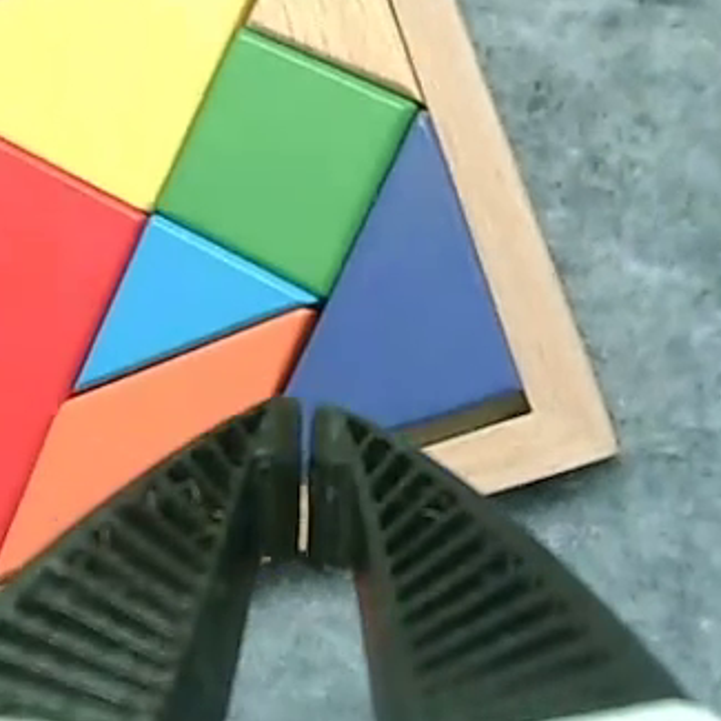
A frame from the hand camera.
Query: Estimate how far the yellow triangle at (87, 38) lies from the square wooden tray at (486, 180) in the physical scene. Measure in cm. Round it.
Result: 8 cm.
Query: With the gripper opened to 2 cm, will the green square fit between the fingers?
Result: No.
